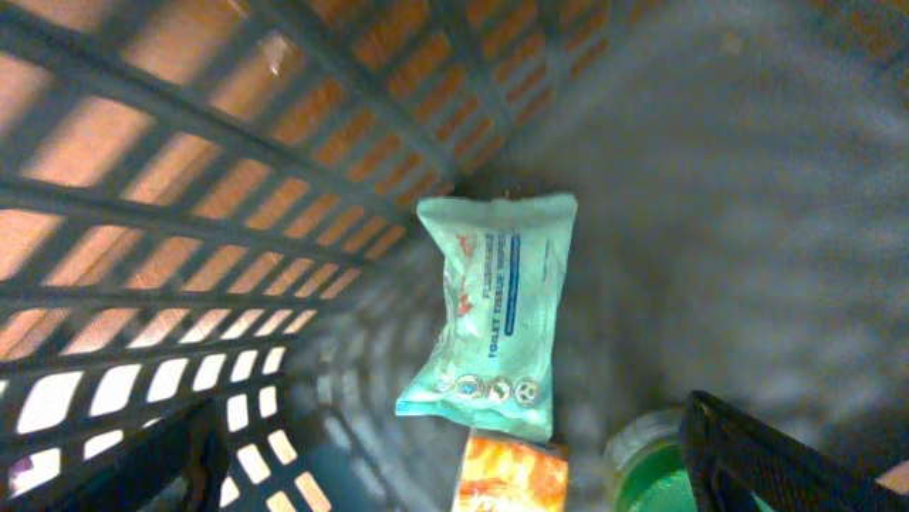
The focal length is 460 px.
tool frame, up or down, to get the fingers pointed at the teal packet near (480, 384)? Down.
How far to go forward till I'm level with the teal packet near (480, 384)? 101 millimeters.
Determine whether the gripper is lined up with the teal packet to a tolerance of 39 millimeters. No
